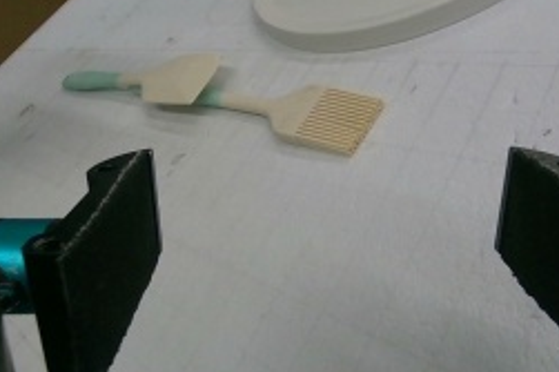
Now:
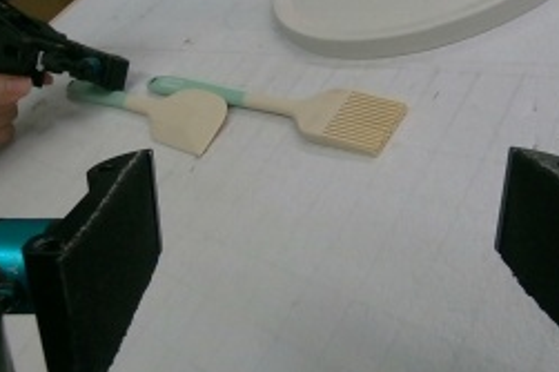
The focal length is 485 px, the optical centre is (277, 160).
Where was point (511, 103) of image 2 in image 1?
[490, 95]
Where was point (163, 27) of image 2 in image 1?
[148, 26]
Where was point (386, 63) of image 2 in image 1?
[364, 56]
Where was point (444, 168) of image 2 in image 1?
[419, 167]
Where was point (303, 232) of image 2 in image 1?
[275, 240]
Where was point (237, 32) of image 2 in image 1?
[218, 28]
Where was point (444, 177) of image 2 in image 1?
[419, 177]
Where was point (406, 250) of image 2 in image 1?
[377, 258]
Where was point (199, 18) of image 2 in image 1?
[182, 15]
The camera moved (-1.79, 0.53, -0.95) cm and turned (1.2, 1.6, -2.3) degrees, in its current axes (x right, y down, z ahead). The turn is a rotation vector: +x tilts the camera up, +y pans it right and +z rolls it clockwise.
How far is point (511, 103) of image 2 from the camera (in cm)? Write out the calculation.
In image 1: (490, 95)
Lens distortion: small
Corrected for the turn = (490, 95) rotated by (-1.2, -1.6, 2.3) degrees = (476, 114)
Parallax in x = 476 - 511 = -35 px
Pixels from centre = 476 - 277 = 199 px
Depth = (focal length · move right - pixels from centre · move ahead) / parallax = (485 · (-1.79) - 199 · (-0.95)) / (-35) = (-868.15 - (-189.05)) / (-35) = -679.1 / (-35) = 19.4 cm
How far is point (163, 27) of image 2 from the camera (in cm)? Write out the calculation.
In image 1: (148, 26)
Lens distortion: small
Corrected for the turn = (148, 26) rotated by (-1.2, -1.6, 2.3) degrees = (139, 31)
Parallax in x = 139 - 163 = -24 px
Pixels from centre = 139 - 277 = -138 px
Depth = (focal length · move right - pixels from centre · move ahead) / parallax = (485 · (-1.79) - (-138) · (-0.95)) / (-24) = (-868.15 - 131.1) / (-24) = -999.25 / (-24) = 41.6 cm
